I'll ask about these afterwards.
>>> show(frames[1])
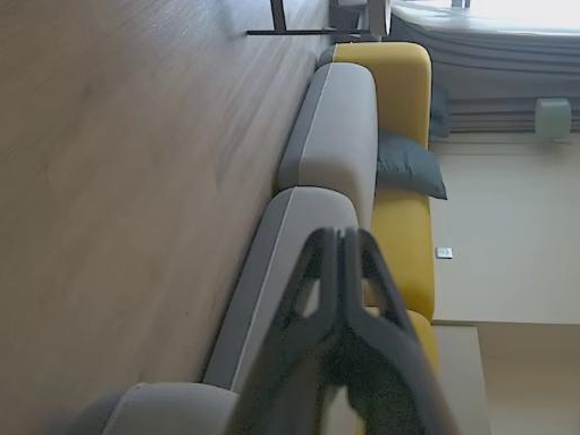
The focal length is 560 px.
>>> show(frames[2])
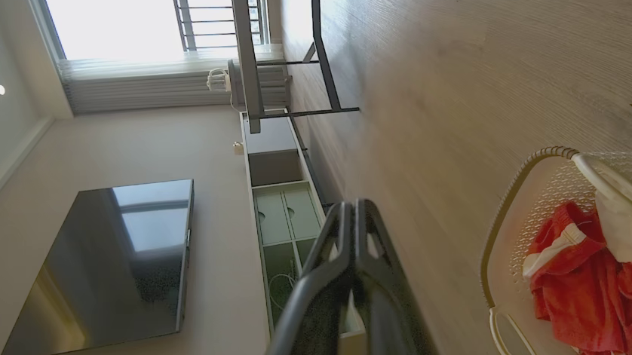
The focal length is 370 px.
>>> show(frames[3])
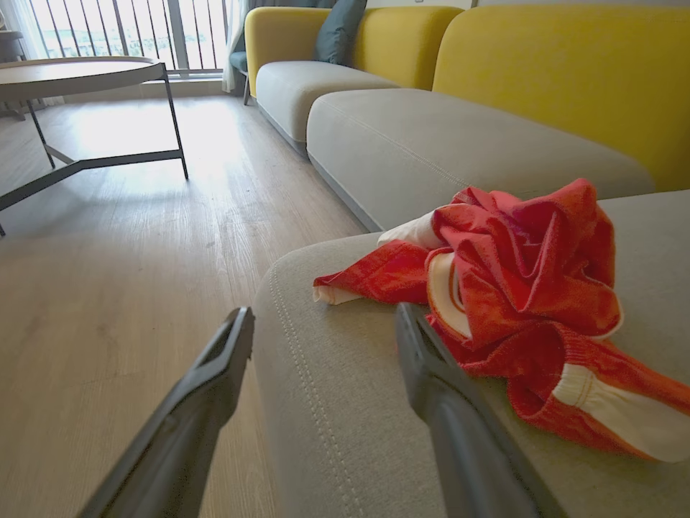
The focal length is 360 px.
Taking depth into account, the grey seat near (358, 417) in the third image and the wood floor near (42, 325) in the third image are 0.90 metres apart.
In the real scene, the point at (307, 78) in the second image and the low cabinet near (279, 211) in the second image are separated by 1.18 metres, point to point.
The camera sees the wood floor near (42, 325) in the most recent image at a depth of 0.80 metres.
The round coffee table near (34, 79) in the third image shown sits 0.92 metres from the camera.
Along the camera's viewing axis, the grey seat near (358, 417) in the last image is 0.27 metres out.
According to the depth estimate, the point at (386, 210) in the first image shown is 2.70 metres from the camera.
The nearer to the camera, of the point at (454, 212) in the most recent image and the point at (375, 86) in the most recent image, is the point at (454, 212) in the most recent image.
